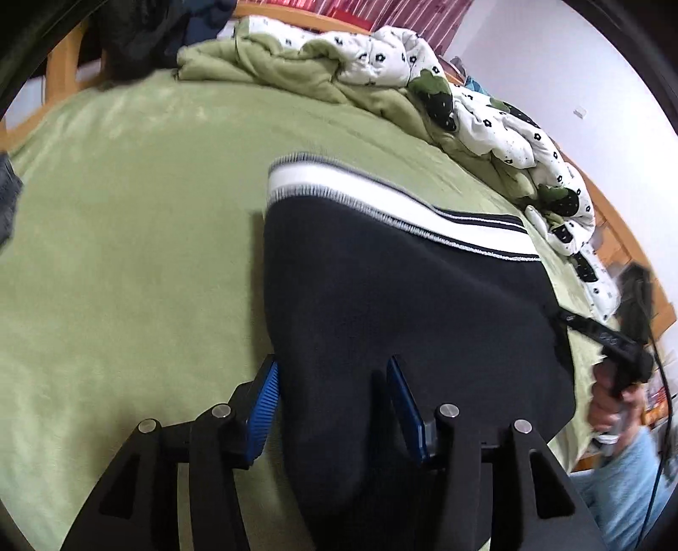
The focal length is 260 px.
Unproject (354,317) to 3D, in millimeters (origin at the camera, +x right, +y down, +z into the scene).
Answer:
(11, 12, 144)

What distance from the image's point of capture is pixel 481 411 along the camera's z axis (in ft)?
0.448

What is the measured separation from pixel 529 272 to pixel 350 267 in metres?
0.235

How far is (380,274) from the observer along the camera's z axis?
161 mm

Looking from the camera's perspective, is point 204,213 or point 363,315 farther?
point 204,213

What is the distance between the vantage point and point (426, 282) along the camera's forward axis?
0.172m

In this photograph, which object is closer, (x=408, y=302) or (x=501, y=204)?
(x=408, y=302)

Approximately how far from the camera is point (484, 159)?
0.625 m

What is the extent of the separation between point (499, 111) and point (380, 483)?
931 mm

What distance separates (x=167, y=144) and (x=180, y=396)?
0.290 meters

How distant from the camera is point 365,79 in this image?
49.0 cm

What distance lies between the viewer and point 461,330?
16.8 cm

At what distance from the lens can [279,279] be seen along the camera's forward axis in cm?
14.9

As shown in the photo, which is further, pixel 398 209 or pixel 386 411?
pixel 398 209

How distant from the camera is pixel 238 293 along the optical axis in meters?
0.164

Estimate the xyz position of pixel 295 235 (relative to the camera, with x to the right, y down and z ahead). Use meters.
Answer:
(-0.025, -0.038, 0.159)

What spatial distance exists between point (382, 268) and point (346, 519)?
14.5cm
